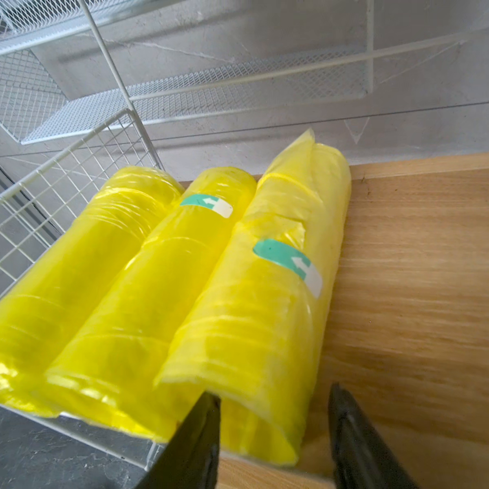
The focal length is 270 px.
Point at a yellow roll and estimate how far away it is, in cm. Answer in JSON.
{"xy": [262, 275], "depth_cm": 9.1}
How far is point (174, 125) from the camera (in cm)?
39.9
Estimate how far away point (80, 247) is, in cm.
13.7
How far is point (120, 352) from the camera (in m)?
0.092
